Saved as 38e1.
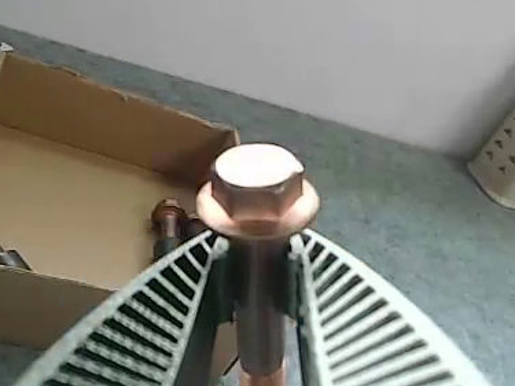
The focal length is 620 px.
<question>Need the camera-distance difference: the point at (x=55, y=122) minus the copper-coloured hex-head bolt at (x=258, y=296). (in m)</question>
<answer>0.248 m</answer>
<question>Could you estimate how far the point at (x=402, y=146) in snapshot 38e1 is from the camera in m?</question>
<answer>0.655 m</answer>
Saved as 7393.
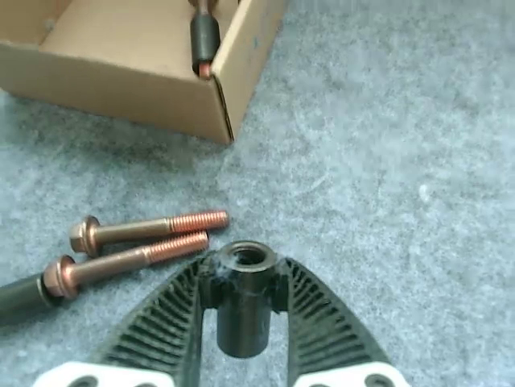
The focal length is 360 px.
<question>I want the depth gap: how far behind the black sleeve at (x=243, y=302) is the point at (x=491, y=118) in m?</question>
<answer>0.091 m</answer>
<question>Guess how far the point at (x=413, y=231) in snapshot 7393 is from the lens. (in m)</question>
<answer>0.178 m</answer>
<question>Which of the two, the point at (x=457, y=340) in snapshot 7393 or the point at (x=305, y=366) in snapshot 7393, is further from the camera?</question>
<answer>the point at (x=457, y=340) in snapshot 7393</answer>
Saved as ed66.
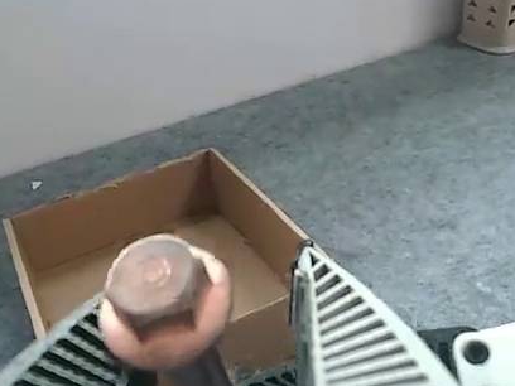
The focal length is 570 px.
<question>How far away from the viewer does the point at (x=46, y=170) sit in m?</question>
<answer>0.494 m</answer>
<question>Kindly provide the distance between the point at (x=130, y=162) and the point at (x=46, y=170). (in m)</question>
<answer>0.076 m</answer>
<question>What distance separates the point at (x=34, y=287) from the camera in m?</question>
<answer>0.354 m</answer>
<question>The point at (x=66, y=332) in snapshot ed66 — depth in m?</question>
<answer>0.098 m</answer>
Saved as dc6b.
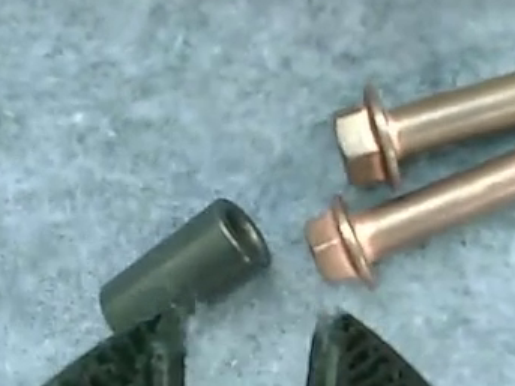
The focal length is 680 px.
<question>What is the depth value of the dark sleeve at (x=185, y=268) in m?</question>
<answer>0.137 m</answer>
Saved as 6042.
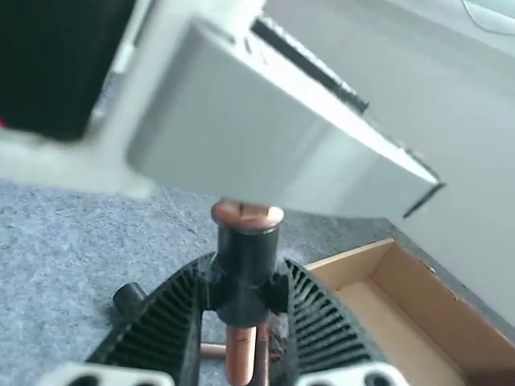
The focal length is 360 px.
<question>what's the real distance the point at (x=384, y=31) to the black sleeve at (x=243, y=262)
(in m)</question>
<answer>0.477 m</answer>
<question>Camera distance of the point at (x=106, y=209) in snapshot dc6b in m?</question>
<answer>0.150 m</answer>
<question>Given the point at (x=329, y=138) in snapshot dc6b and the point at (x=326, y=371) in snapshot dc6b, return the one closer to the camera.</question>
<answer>the point at (x=326, y=371) in snapshot dc6b</answer>
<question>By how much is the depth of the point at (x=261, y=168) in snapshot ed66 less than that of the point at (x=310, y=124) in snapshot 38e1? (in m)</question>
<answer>0.112 m</answer>
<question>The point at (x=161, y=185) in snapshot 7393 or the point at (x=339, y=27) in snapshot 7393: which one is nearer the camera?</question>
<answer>the point at (x=161, y=185) in snapshot 7393</answer>
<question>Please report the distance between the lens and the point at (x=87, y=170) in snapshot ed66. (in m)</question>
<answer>0.490 m</answer>
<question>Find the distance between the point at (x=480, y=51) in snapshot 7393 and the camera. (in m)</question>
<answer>0.218 m</answer>
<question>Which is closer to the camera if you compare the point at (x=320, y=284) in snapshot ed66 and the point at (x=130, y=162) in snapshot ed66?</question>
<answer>the point at (x=320, y=284) in snapshot ed66</answer>
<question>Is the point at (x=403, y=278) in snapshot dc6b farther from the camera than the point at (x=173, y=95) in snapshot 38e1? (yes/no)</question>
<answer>no</answer>
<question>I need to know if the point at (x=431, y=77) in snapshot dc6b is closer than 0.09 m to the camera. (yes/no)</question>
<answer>no</answer>
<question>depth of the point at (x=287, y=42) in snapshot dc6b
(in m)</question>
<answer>0.135 m</answer>
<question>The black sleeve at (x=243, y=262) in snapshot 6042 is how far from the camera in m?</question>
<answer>0.105 m</answer>
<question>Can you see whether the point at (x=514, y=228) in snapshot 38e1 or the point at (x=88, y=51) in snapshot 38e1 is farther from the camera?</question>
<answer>the point at (x=514, y=228) in snapshot 38e1</answer>
